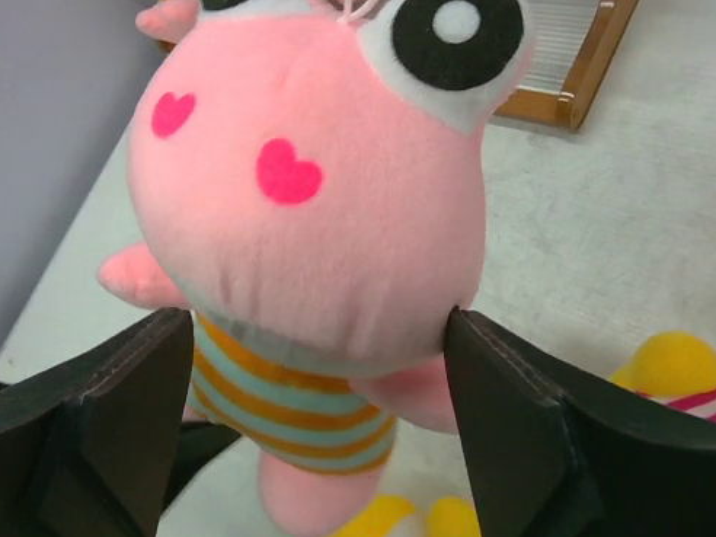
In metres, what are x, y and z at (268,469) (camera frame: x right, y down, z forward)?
(-0.034, 0.076, 0.218)

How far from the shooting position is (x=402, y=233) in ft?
0.405

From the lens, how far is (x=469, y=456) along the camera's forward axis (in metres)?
0.135

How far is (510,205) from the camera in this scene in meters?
0.427

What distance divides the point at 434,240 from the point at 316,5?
0.062m

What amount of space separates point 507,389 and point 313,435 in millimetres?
100

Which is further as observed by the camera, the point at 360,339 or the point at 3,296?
the point at 3,296

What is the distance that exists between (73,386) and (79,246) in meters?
0.627

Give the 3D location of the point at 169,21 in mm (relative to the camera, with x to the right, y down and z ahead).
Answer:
(-188, -247, 548)

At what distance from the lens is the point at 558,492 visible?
8.6 cm

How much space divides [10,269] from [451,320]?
2.188ft

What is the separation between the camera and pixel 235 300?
12.7 centimetres

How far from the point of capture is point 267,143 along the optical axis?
0.391ft

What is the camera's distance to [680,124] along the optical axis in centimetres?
39.0

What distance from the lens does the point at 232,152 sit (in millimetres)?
121

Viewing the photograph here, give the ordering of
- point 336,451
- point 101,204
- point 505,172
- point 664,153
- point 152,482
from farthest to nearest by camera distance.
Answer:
point 101,204
point 505,172
point 664,153
point 336,451
point 152,482

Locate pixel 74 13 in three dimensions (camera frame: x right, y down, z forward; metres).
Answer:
(-0.311, -0.280, 0.593)

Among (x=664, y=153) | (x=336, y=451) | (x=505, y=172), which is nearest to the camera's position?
(x=336, y=451)

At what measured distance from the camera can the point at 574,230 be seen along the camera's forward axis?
0.401m

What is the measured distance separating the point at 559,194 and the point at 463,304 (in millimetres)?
300

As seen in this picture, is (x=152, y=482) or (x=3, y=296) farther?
(x=3, y=296)

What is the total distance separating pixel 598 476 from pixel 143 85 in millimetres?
734

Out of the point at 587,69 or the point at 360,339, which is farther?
the point at 587,69
